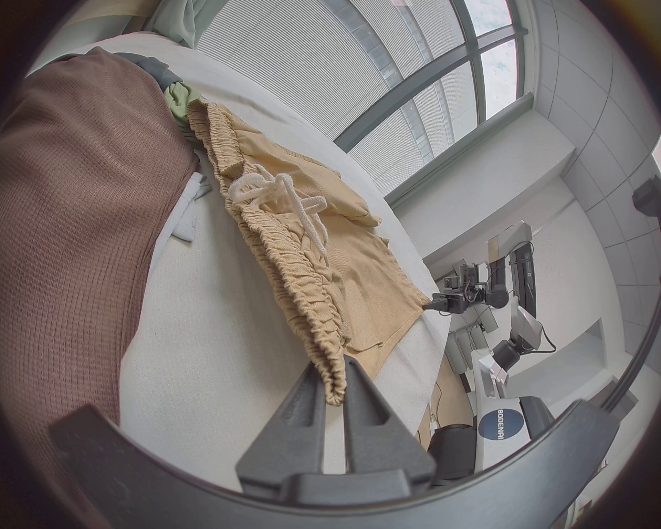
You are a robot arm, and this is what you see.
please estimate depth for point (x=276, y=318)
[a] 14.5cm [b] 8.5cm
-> a
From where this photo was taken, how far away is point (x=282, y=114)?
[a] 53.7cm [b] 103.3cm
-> a
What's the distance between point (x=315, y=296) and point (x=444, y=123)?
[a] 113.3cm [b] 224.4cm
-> b
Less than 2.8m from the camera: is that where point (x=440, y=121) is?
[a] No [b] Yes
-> b
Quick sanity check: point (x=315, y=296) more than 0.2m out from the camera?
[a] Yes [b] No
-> b
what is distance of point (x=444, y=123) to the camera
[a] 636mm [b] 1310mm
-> b
